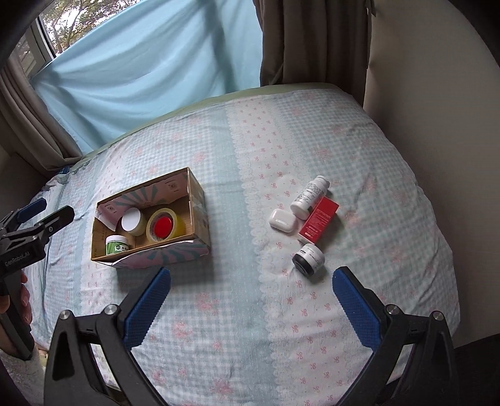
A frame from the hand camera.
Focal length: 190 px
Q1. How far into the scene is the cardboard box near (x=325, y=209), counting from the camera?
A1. 14.7 inches

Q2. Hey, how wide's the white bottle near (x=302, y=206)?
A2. 1.6 inches

